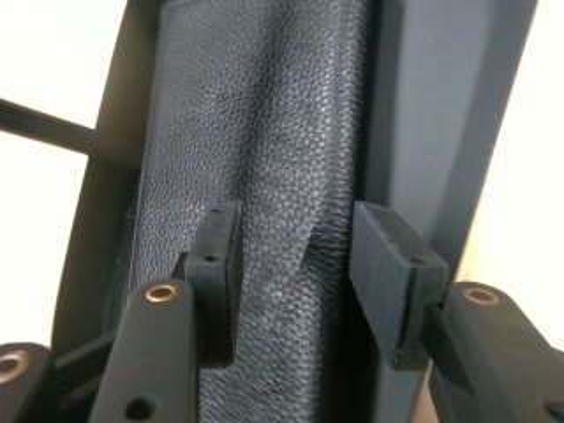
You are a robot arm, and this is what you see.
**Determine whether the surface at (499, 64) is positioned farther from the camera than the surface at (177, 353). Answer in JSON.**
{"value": true}

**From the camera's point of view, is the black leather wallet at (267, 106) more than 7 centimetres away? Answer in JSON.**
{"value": true}

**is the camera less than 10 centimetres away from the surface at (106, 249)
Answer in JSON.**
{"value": false}

